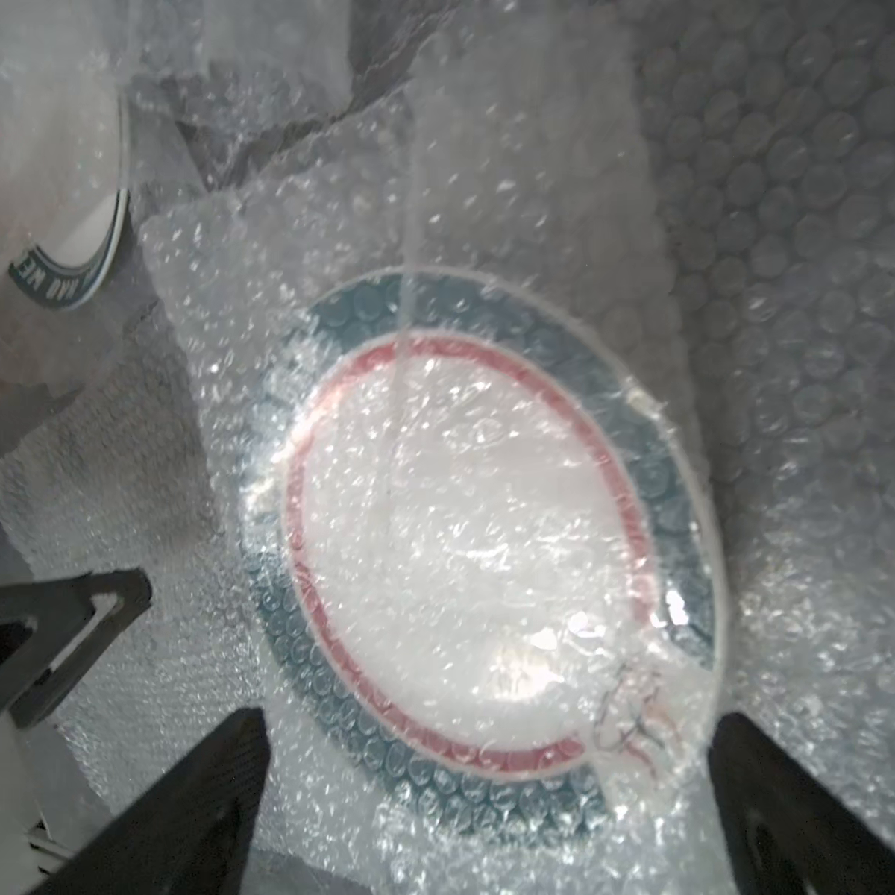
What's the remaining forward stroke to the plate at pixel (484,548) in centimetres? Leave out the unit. 8.5
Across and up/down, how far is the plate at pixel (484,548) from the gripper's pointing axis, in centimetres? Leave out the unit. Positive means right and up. (-0.8, -2.4)
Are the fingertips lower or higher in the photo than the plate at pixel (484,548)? Lower.
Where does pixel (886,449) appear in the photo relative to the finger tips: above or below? Above.
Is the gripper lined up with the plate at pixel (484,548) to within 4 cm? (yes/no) Yes.
